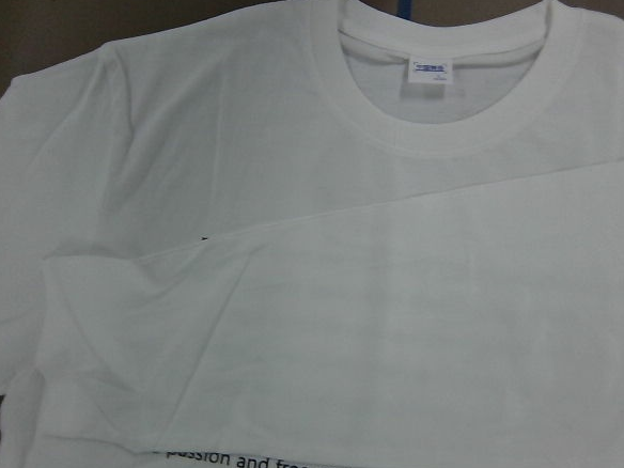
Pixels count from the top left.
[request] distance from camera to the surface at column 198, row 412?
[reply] 32.4 cm
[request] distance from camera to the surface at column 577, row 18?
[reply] 34.6 cm
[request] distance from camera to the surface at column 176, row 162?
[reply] 35.6 cm
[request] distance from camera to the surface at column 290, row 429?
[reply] 31.7 cm
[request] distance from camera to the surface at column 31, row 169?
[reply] 36.5 cm
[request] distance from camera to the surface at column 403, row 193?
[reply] 33.8 cm
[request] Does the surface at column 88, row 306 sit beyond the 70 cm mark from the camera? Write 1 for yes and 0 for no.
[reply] 0
